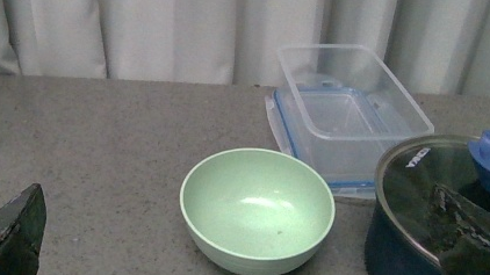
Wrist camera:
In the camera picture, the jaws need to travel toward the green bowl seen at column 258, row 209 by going down.
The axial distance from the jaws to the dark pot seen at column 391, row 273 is 0.161 metres.
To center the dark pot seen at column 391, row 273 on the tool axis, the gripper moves 0.148 metres to the right and 0.229 metres down.
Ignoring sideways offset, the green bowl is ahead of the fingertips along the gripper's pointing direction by 0.256 metres.
